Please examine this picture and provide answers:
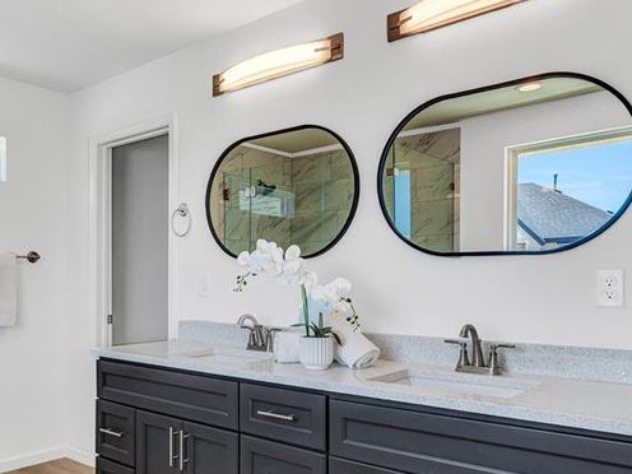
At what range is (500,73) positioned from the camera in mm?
2277

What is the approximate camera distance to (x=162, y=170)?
431 cm

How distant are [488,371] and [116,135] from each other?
269 centimetres

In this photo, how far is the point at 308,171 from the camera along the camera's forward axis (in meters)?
2.79

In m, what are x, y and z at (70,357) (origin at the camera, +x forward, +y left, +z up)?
(3.82, 1.69, -0.83)

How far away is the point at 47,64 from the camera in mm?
3495

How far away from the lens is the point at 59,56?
3380 mm

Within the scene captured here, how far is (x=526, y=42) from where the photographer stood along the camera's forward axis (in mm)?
2228

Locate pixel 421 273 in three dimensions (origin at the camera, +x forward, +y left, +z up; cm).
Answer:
(240, -41, -15)

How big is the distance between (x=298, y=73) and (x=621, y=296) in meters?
1.68

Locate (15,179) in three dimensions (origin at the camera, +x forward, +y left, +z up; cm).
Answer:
(369, 197, 38)

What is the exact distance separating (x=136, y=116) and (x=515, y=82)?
2.26 metres

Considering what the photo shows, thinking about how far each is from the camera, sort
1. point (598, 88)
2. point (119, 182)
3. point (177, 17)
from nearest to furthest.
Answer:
point (598, 88) < point (177, 17) < point (119, 182)

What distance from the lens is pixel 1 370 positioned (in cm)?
354

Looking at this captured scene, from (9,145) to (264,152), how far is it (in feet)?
6.18

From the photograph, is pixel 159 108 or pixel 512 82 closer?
pixel 512 82

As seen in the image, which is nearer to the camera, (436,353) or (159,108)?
(436,353)

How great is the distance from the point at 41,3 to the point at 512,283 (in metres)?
2.43

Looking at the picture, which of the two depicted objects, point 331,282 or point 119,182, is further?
point 119,182

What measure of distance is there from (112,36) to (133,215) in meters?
1.39

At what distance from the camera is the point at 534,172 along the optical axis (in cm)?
219

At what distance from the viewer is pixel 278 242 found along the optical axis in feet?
9.58

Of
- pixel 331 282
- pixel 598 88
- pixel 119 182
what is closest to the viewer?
pixel 598 88
